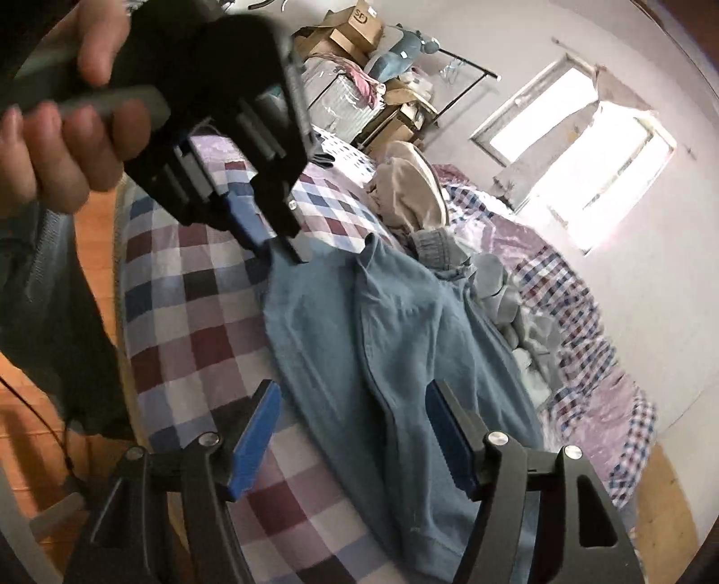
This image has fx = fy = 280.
depth of the spot at pixel (x=476, y=467)
Give it in cm. No need to be exact.
7
Work out whether the spot at pixel (x=198, y=263) or the spot at pixel (x=464, y=376) is the more distant one.
spot at pixel (x=464, y=376)
What distance separates the spot at pixel (x=480, y=312) from the camera (cm)? No need to be exact.
38
How far is the spot at pixel (x=361, y=325) from where the picture was taken (cm)? No need to be exact.
20
Give me the range from the camera to the spot at pixel (x=577, y=258). Give it in cm. No need to be exact.
105
depth of the spot at pixel (x=178, y=280)
Give it in cm. No need to be exact.
16
Let me check the distance from the spot at pixel (x=464, y=376) to the spot at pixel (x=476, y=467). Give it in cm. No need to be exact.
17
